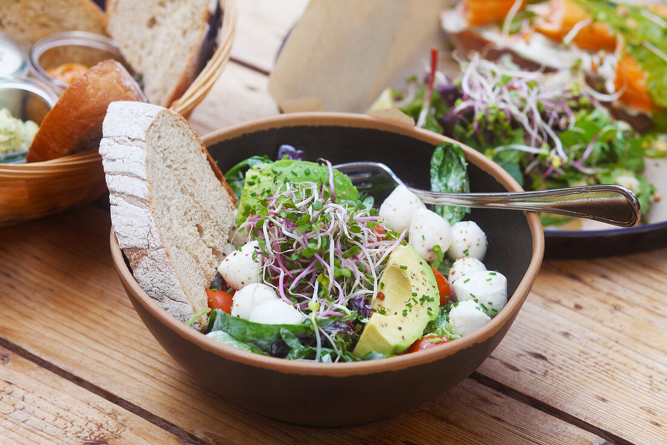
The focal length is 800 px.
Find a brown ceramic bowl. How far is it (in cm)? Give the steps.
Location: (361, 377)
Edges: (214, 390), (501, 170)
Size in pixels = sqrt((501 - 214)^2 + (390 - 170)^2) = 362 px
Physical size: about 16.3 cm
Distance = focal length * physical size / size in pixels = 800 * 16.3 / 362 = 36.0 cm
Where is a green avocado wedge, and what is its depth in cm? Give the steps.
Location: (288, 173)
Edges: (242, 190), (347, 177)
Size in pixels = sqrt((347 - 242)^2 + (190 - 177)^2) = 106 px
Physical size: about 5.7 cm
Distance = focal length * physical size / size in pixels = 800 * 5.7 / 106 = 43.0 cm
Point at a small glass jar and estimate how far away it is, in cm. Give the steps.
Location: (70, 54)
Edges: (30, 63), (116, 43)
Size in pixels = sqrt((116 - 30)^2 + (63 - 43)^2) = 88 px
Physical size: about 6.5 cm
Distance = focal length * physical size / size in pixels = 800 * 6.5 / 88 = 59.1 cm
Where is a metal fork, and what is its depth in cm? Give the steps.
Location: (547, 199)
Edges: (336, 167), (640, 210)
Size in pixels = sqrt((640 - 336)^2 + (210 - 167)^2) = 307 px
Physical size: about 15.5 cm
Distance = focal length * physical size / size in pixels = 800 * 15.5 / 307 = 40.4 cm
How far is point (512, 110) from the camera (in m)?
0.604
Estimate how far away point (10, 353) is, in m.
0.420
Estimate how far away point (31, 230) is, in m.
0.491
